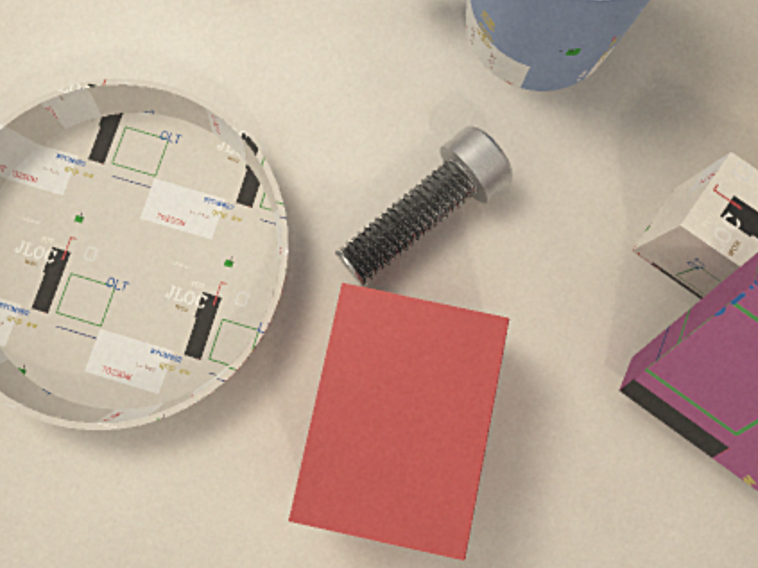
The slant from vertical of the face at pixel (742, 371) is 35 degrees.
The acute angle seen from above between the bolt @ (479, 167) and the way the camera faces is 54 degrees.
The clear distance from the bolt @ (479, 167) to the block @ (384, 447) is 0.5 cm.
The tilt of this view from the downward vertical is 7 degrees.
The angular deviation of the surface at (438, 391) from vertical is 90 degrees.
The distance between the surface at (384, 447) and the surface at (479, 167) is 11.8 cm.
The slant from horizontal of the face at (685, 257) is 90 degrees.
